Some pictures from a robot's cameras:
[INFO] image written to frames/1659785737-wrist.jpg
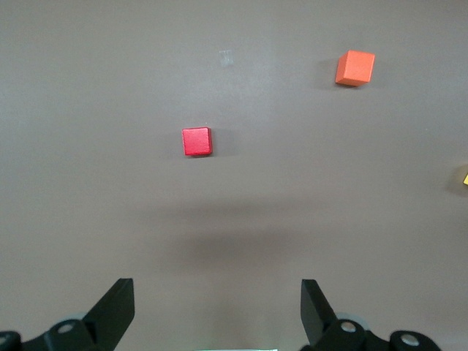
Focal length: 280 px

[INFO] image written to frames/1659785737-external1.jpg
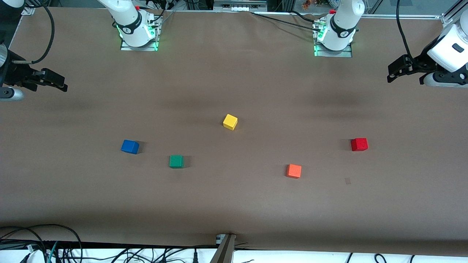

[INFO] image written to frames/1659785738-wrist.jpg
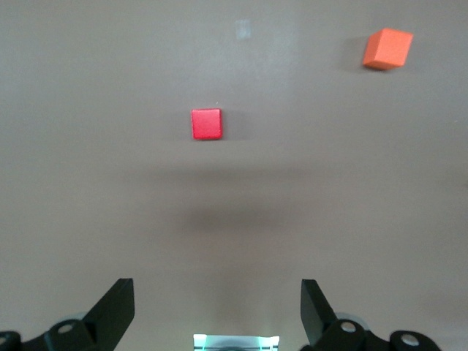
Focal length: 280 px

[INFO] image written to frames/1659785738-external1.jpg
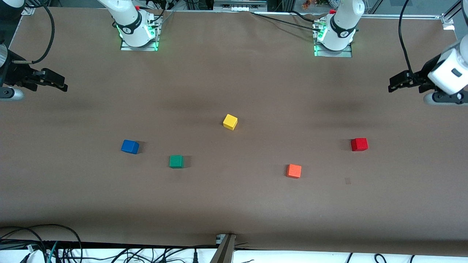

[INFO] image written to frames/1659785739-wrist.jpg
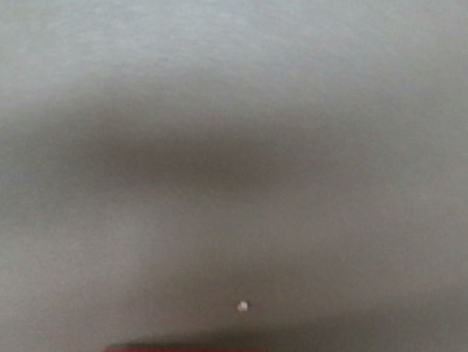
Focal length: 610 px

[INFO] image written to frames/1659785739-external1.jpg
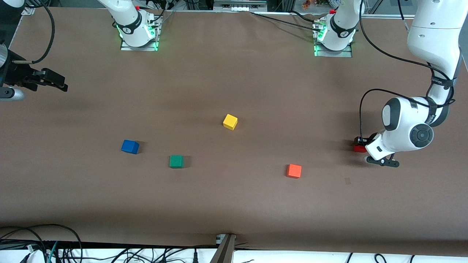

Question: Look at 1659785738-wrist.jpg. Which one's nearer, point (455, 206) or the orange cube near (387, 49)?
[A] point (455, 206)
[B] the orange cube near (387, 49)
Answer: B

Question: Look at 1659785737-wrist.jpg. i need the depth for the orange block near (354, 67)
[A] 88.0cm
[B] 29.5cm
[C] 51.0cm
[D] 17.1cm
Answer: C

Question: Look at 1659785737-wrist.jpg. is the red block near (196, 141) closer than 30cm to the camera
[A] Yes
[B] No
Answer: B

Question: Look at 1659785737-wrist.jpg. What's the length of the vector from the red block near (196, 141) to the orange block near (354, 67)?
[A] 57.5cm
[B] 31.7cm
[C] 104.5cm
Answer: B

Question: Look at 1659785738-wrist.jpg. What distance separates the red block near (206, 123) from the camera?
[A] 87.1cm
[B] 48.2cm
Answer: B

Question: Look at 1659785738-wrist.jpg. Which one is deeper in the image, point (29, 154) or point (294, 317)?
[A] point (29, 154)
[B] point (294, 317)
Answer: B

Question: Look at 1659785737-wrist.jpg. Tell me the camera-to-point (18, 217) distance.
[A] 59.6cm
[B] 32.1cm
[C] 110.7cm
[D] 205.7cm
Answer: A

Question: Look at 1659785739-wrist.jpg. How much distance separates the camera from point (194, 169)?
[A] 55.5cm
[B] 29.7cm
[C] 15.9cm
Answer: C

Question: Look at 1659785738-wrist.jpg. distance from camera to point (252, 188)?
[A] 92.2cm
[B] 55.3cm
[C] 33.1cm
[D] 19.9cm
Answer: B

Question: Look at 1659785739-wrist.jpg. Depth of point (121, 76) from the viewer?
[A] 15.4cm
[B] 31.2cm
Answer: A

